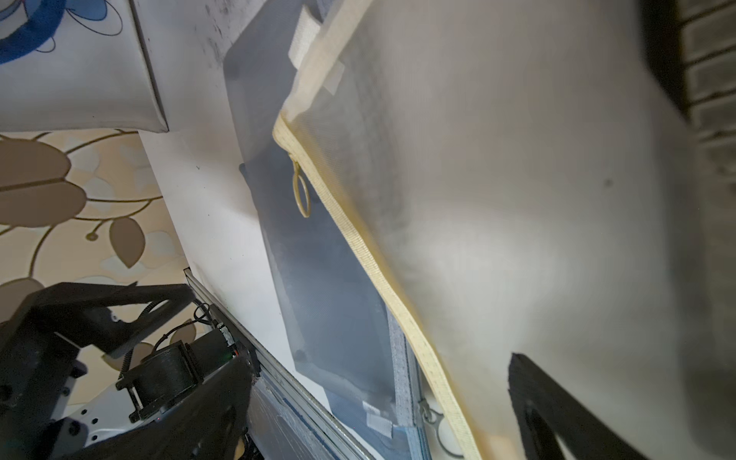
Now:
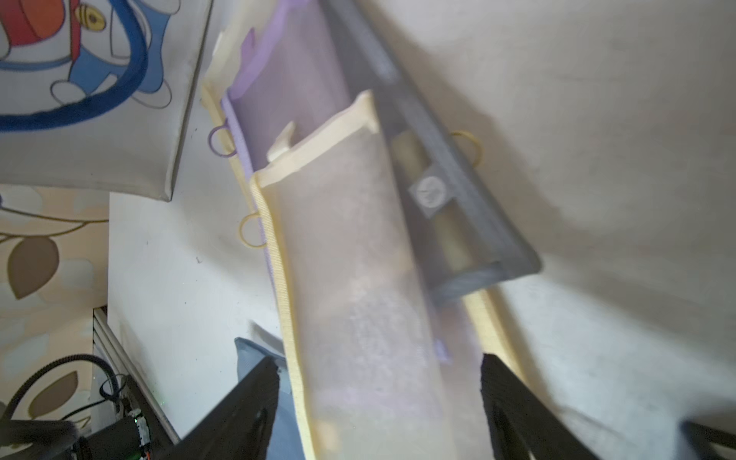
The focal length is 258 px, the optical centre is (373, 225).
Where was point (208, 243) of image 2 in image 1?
[196, 147]
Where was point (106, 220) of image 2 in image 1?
[161, 195]
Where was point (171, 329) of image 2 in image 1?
[213, 247]
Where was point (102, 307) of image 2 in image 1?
[188, 267]
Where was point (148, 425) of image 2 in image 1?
[230, 331]
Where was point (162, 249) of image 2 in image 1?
[185, 184]
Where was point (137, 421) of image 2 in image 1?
[221, 329]
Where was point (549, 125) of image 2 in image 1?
out of view
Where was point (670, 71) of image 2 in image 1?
out of view
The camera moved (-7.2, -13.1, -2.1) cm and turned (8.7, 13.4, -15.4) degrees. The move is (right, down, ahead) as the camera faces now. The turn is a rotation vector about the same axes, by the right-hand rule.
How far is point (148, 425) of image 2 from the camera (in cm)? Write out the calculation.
Same point in image 1: (230, 331)
Lens distortion: small, but non-square pixels can throw off triangulation
Depth ≈ 40.6 cm
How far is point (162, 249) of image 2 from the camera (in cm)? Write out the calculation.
Same point in image 1: (185, 184)
Lens distortion: small
Without the rotation = (185, 184) rotated by (-8.7, -13.4, 15.4) degrees = (98, 152)
Parallax in y = 152 - 249 = -97 px
Pixels from centre = 152 - 225 = -73 px
Depth = (focal length × move down - pixels from centre × move ahead) / parallax = (258 × (-13.1) - (-73) × (-2.1)) / (-97) = (-3379.8 - 153.3) / (-97) = -3533.1 / (-97) = 36.4 cm
